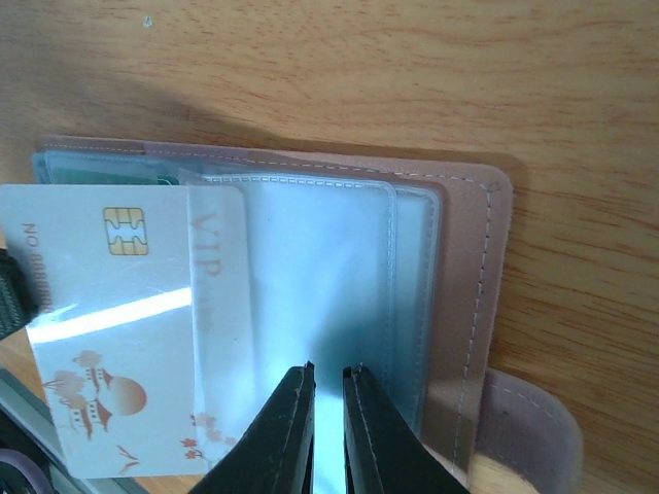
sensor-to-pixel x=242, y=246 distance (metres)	0.09
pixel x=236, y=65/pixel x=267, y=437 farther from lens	pixel x=236, y=65
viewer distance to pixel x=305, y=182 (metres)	0.08
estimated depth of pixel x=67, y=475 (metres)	0.25
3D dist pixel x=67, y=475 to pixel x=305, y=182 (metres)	0.27
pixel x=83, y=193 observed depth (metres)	0.09
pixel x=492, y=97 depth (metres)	0.07
